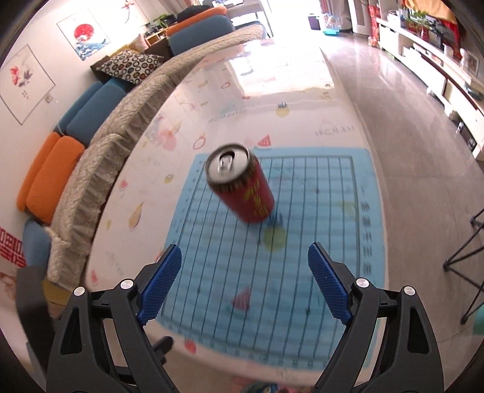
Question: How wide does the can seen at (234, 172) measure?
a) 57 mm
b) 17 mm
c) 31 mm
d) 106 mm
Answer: a

